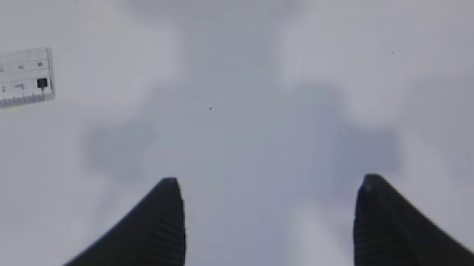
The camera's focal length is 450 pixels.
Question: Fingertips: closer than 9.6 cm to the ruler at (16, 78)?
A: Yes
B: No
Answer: B

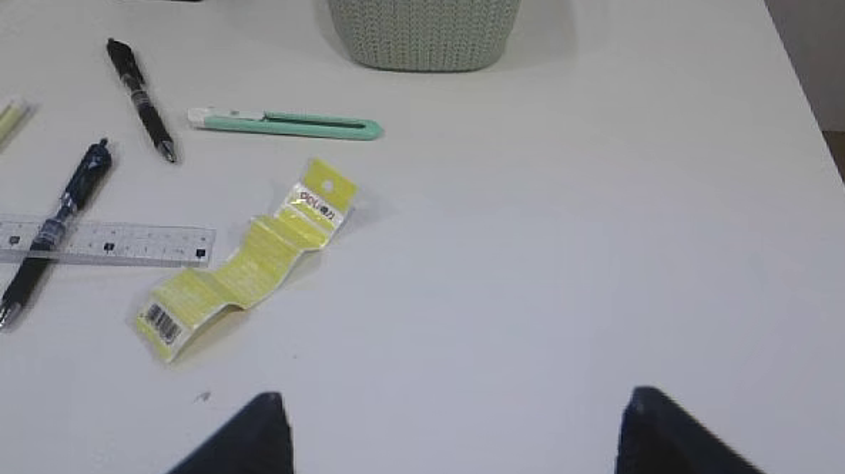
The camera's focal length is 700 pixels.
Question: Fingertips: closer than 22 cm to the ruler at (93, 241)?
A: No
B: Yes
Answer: A

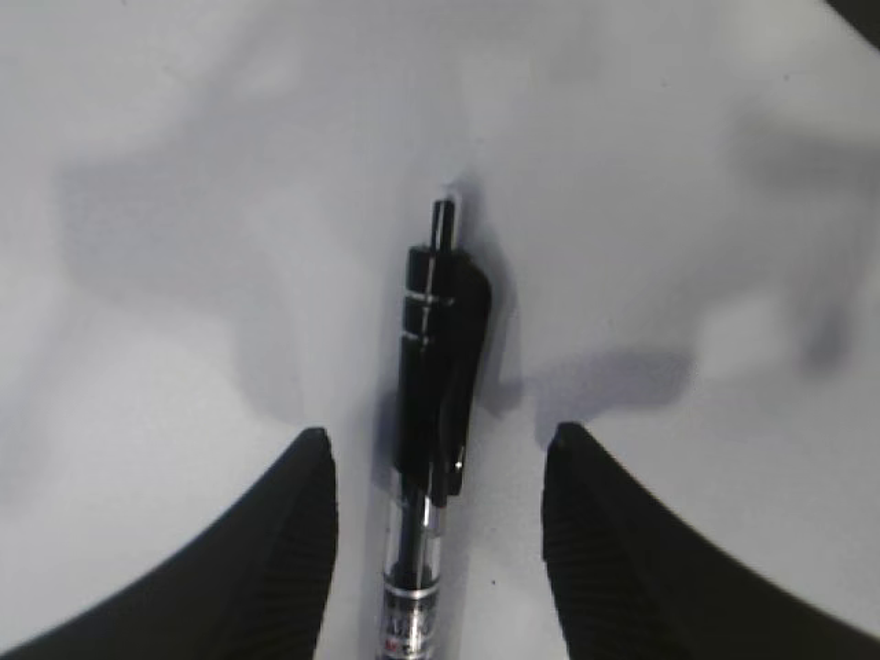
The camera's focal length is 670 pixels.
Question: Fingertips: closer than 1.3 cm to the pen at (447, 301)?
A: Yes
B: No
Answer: B

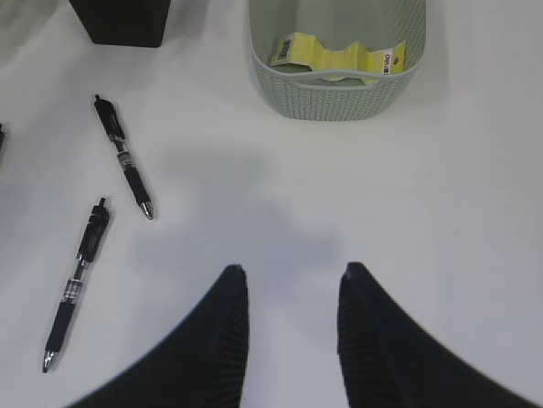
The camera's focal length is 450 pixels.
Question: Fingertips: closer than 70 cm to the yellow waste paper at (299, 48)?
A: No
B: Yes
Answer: B

